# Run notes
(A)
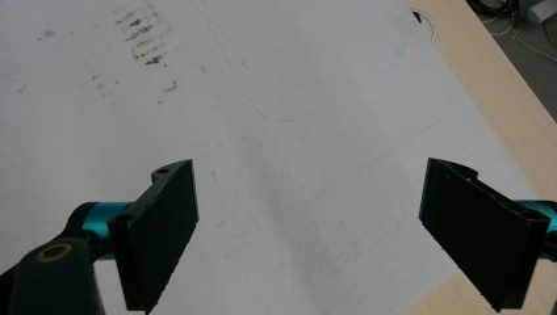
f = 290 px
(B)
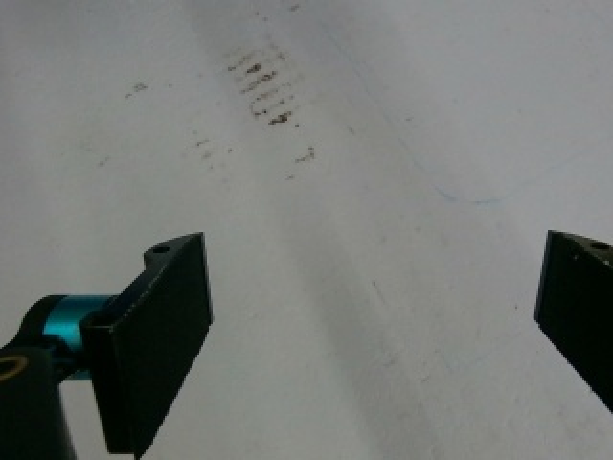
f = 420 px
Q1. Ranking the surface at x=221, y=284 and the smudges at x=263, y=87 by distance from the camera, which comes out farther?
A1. smudges at x=263, y=87

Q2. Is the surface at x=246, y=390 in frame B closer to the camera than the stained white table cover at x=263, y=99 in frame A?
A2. yes

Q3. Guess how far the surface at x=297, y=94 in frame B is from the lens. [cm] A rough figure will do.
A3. 28

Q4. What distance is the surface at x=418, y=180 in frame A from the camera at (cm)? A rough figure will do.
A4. 27

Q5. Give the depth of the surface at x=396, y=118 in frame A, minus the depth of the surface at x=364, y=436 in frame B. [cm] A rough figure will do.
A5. 6

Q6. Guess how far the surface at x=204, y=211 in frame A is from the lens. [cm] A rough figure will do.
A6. 25

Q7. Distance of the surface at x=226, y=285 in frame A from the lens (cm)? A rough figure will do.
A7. 24

